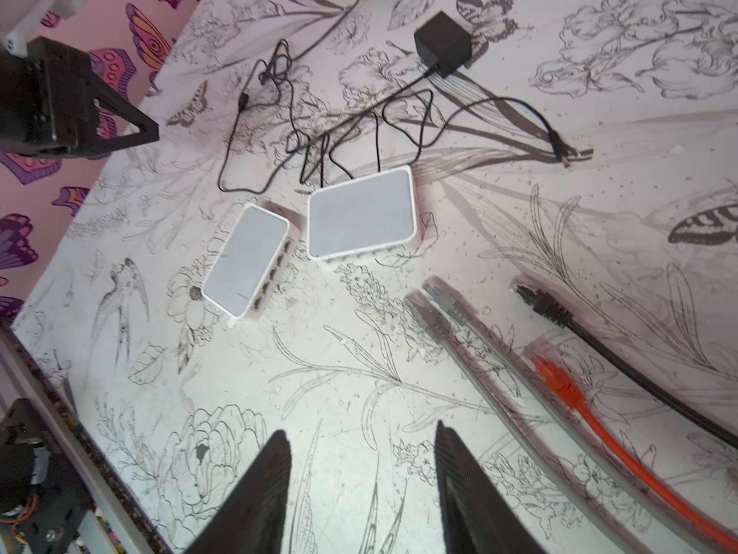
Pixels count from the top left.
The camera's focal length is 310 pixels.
[request] Can you tell me whether the orange plug located at (554,379) or the narrow switch located at (247,259) is closer to the camera?
[reply] The orange plug
[request] Which is farther out, pixel (301,385) or pixel (344,83)?
[reply] Pixel (344,83)
[request] How much farther away does pixel (14,289) sit than the black plug located at (532,292) (cm)?
[reply] 28.1 centimetres
[request] Which is further off, the black adapter located at (441,43) or pixel (273,536)?
[reply] The black adapter located at (441,43)
